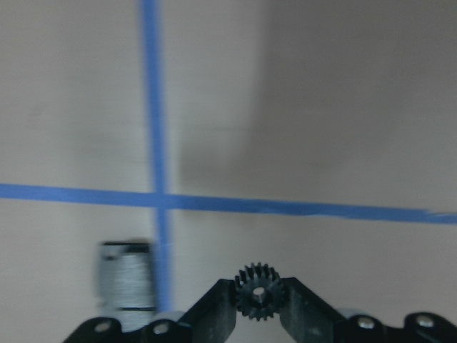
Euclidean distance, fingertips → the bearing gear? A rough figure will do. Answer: 3 centimeters
